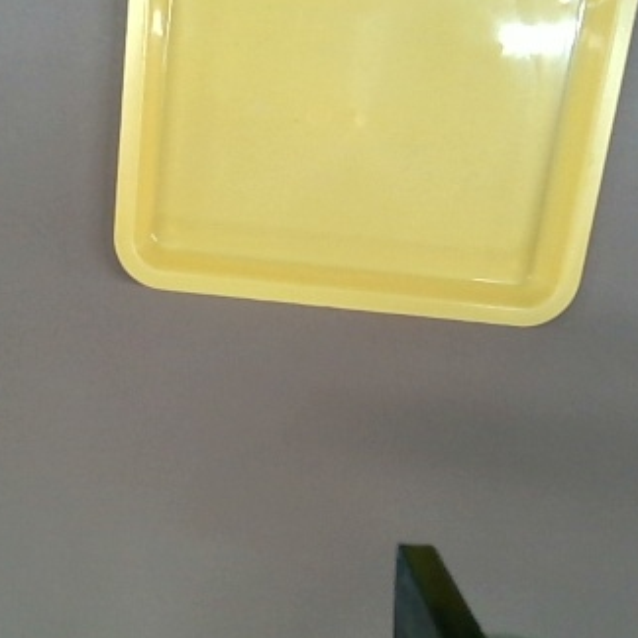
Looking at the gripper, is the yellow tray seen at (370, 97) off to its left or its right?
Right
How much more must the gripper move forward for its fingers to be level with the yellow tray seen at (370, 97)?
15.6 inches
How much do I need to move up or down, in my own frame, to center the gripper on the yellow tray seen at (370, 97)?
Up 5.8 inches
